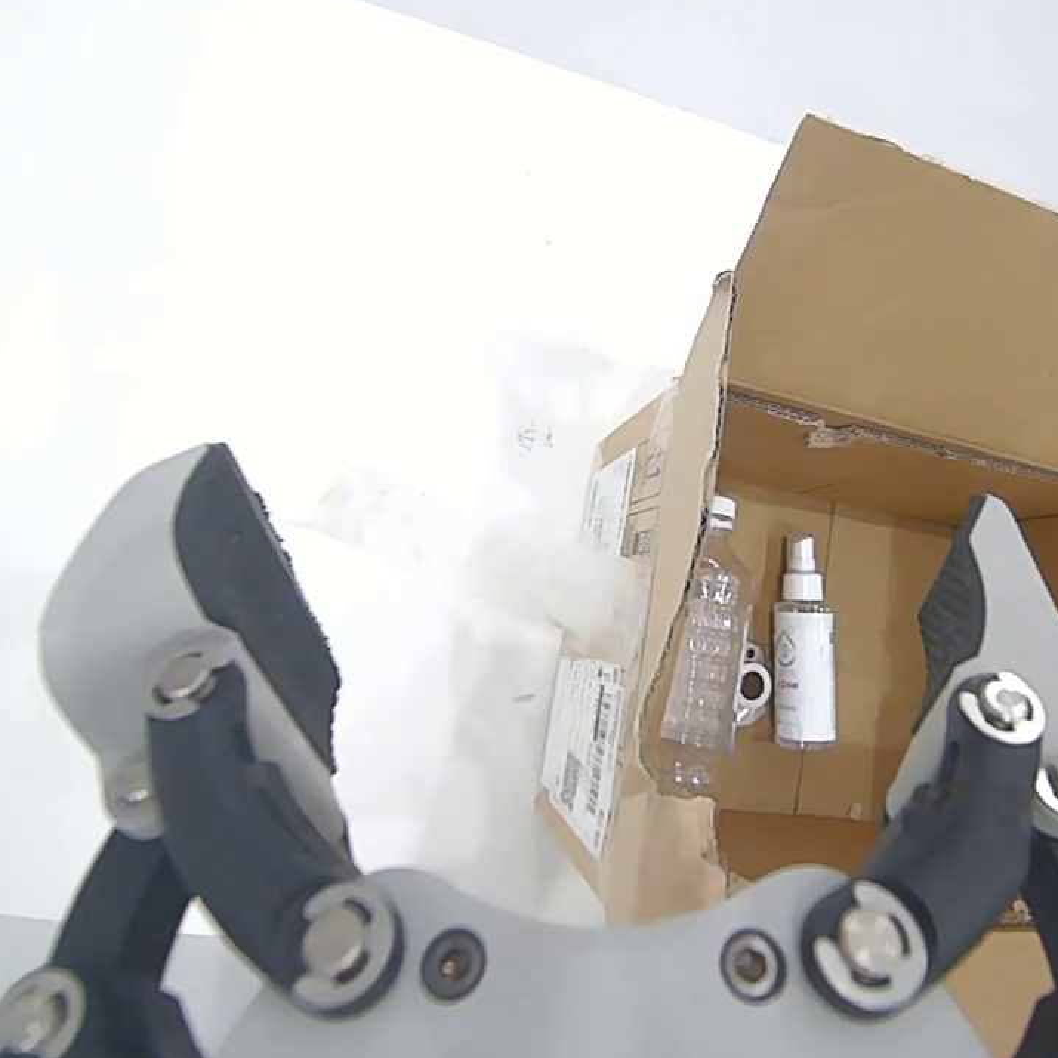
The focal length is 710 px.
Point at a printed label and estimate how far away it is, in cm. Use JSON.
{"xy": [588, 702], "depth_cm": 36.7}
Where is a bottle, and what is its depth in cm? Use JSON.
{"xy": [805, 620], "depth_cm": 46.6}
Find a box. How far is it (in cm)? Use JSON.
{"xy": [910, 344], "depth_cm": 33.1}
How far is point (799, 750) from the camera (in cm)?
48.3
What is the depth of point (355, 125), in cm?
46.9
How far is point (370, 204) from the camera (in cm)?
46.3
